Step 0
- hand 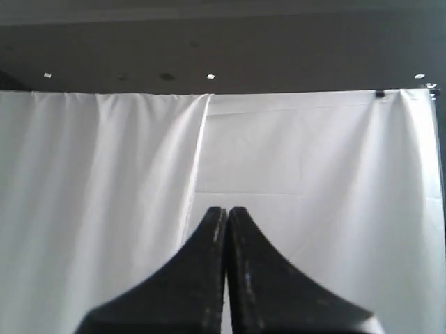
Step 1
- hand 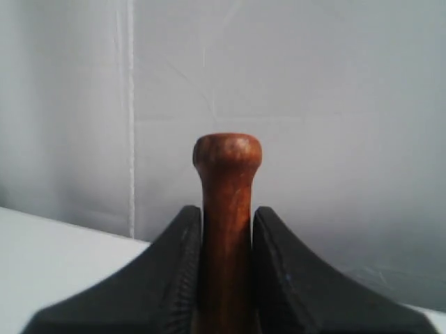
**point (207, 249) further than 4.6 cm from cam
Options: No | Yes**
Yes

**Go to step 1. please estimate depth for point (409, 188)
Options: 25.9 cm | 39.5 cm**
39.5 cm

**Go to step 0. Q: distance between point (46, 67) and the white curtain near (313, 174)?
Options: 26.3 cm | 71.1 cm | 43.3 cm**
71.1 cm

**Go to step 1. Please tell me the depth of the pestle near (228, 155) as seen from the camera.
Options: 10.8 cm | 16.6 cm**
10.8 cm

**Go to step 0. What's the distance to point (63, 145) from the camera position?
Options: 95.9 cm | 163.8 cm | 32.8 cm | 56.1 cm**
95.9 cm

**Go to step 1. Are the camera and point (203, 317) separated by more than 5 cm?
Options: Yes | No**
Yes

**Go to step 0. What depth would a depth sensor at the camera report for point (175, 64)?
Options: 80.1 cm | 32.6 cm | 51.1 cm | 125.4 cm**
80.1 cm

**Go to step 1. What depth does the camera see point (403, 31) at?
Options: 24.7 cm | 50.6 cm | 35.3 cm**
35.3 cm

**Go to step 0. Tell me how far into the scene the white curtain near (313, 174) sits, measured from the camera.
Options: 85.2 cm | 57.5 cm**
85.2 cm

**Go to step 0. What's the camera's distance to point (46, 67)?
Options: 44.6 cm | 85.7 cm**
85.7 cm

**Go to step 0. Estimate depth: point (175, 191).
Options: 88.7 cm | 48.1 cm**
88.7 cm

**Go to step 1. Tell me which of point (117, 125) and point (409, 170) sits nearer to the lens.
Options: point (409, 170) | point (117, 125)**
point (409, 170)

